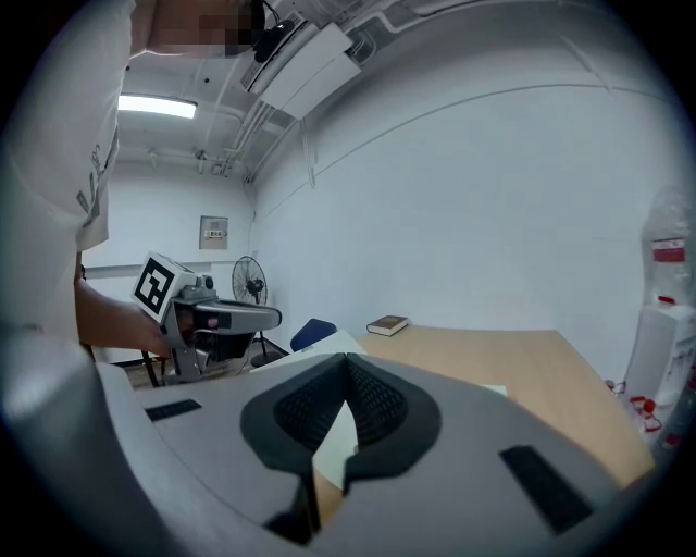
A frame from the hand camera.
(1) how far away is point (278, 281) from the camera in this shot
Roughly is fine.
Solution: 82 in
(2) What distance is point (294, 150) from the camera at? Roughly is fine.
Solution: 69 in
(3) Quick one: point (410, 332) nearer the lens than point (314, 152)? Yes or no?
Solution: Yes
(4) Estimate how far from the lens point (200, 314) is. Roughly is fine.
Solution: 6 in
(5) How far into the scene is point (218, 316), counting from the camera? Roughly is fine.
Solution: 6 in
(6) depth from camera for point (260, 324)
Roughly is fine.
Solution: 7 in
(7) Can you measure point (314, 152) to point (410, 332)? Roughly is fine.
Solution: 76 in
